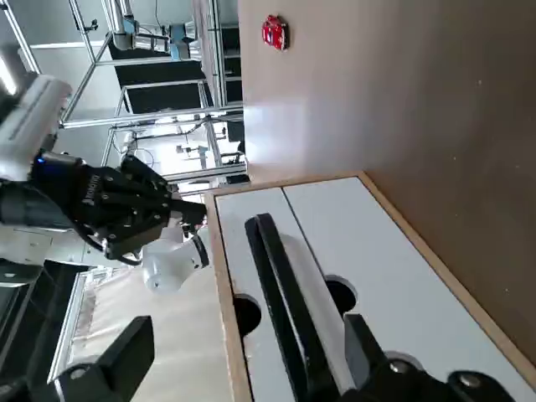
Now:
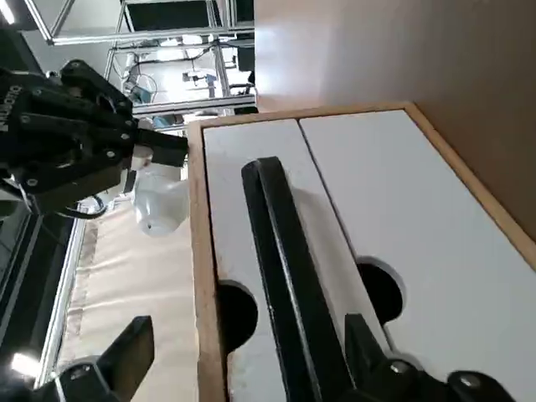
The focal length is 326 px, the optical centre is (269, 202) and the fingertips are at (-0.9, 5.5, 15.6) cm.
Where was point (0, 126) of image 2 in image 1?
[90, 201]
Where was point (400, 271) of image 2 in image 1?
[354, 283]
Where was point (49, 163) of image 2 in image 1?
[118, 224]
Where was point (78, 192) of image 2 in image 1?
[136, 243]
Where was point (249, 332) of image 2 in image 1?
[256, 324]
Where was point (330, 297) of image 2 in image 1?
[308, 302]
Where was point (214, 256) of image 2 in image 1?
[230, 280]
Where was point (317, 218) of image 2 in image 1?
[297, 252]
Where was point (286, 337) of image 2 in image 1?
[281, 324]
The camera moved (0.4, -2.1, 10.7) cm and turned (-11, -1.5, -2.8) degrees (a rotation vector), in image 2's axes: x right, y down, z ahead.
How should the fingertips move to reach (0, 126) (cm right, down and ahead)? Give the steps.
Match in image 1: (90, 201)
Lens distortion: small
Corrected for the turn = (90, 201) rotated by (11, 1.5, 2.8) degrees = (99, 129)
Parallax in x = 99 - 0 = 99 px
Pixels from centre = 99 - 269 = -170 px
Depth = (focal length * move right - pixels from centre * move ahead) / parallax = (326 * 0.4 - (-170) * 10.7) / 99 = (130.4 - (-1819)) / 99 = 1949.4 / 99 = 19.7 cm
Right of the camera ≈ -16.4 cm
Down from the camera ≈ -4.7 cm
Offset = (right, down, depth) - fingertips = (-16.4, -4.7, 19.7) - (-0.9, 5.5, 15.6) = (-15.5, -10.2, 4.1) cm
Between the fingers? no
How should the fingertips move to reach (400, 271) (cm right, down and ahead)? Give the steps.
Match in image 1: (354, 283)
Lens distortion: small
Corrected for the turn = (354, 283) rotated by (11, 1.5, 2.8) degrees = (358, 223)
Parallax in y = 223 - 271 = -48 px
Pixels from centre = 223 - 202 = 21 px
Depth = (focal length * move down - pixels from centre * move ahead) / parallax = (326 * (-2.1) - 21 * 10.7) / (-48) = (-684.6 - 224.7) / (-48) = -909.3 / (-48) = 18.9 cm
Right of the camera = (x - centre x) * depth / focal length = (400 - 269) * 18.9 / 326 = 7.6 cm
Down from the camera = (y - centre y) * depth / focal length = (271 - 202) * 18.9 / 326 = 4.0 cm
Offset = (right, down, depth) - fingertips = (7.6, 4.0, 18.9) - (-0.9, 5.5, 15.6) = (8.5, -1.5, 3.3) cm
Between the fingers? no
